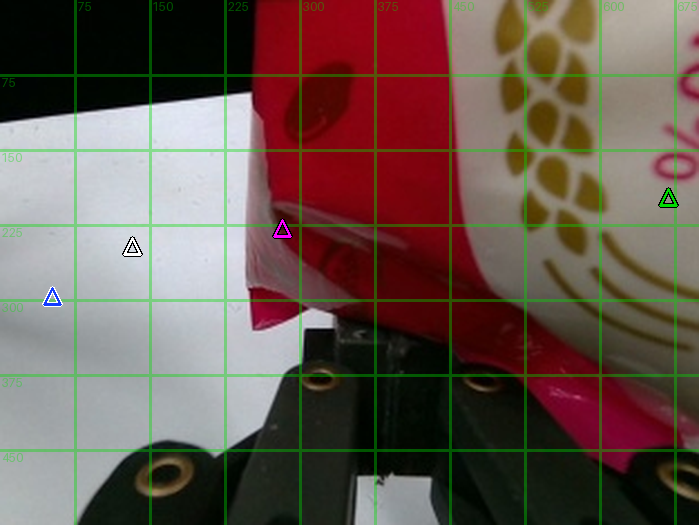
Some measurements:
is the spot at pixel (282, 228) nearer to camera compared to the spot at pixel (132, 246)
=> yes
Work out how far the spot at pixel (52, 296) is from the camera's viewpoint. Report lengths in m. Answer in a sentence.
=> The spot at pixel (52, 296) is at a depth of 0.215 m.
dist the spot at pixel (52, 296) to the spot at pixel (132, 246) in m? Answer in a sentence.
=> The distance of the spot at pixel (52, 296) from the spot at pixel (132, 246) is about 0.046 m.
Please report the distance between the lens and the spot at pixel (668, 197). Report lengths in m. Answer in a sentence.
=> The spot at pixel (668, 197) lies at roughly 0.049 m from the camera.
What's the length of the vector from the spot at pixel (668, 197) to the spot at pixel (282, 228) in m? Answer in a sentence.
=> The spot at pixel (668, 197) and the spot at pixel (282, 228) sit about 0.050 m from each other.
